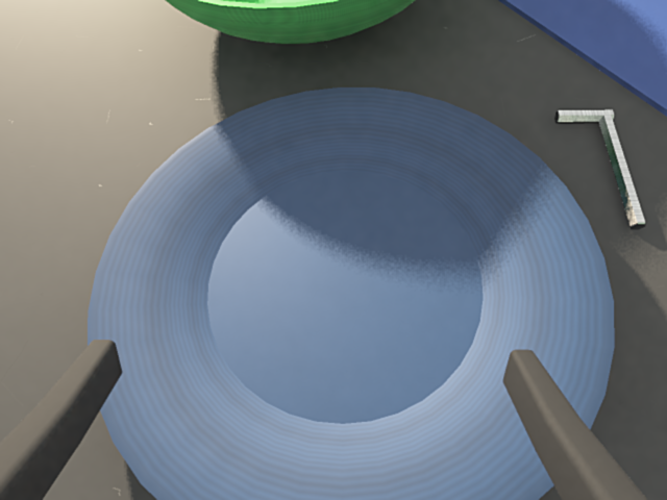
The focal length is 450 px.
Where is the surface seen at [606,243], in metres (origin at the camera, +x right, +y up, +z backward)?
(0.115, 0.003, -0.192)

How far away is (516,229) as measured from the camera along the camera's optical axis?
0.186 meters

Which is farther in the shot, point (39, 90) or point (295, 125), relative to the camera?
point (39, 90)

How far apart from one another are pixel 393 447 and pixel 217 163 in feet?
0.470

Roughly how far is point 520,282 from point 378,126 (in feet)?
0.318

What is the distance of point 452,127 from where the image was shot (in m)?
0.210

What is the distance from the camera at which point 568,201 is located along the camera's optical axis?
0.602ft

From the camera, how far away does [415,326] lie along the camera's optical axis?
176mm

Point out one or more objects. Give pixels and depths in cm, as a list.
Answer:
- plate (347,305): 18.2 cm
- hex key (614,158): 20.7 cm

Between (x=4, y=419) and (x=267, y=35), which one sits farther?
(x=267, y=35)

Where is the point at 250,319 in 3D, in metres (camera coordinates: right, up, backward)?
(-0.033, -0.028, -0.182)

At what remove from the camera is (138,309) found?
17.8cm

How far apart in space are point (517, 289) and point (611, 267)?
4.5 cm

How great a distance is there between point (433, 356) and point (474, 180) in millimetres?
80

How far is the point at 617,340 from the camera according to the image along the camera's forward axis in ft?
0.563

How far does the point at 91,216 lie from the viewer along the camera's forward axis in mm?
218

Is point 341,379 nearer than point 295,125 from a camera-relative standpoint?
Yes

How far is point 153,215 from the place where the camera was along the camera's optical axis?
19.8 cm
